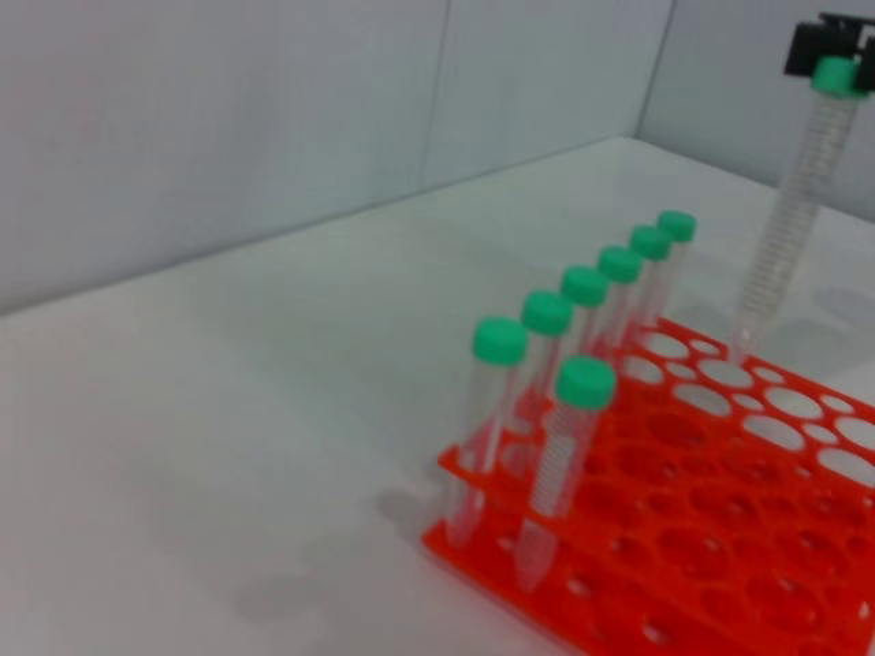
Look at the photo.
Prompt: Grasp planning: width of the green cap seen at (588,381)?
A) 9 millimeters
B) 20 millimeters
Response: B

